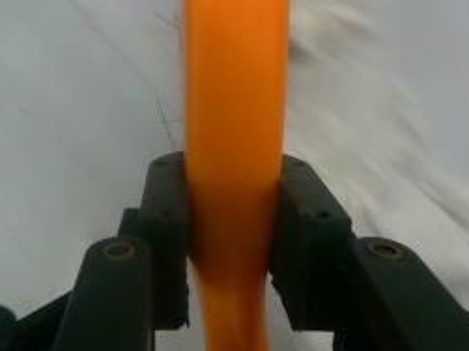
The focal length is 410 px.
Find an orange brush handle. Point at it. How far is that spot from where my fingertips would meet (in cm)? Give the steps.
Where the fingertips would meet: at (222, 187), depth ≈ 11.2 cm
Orange brush handle: at (234, 109), depth ≈ 8.6 cm
Ahead = object depth - fingertip depth = 8.6 - 11.2 = -2.6 cm
Right of the fingertips ≈ 0.1 cm
Down from the fingertips ≈ -1.8 cm
Total distance = √(ahead² + right² + down²) = √((-2.6)² + 0.1² + (-1.8)²) = 3.2 cm
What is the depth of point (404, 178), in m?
0.14
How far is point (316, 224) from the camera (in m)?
0.07
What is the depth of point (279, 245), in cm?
9.0
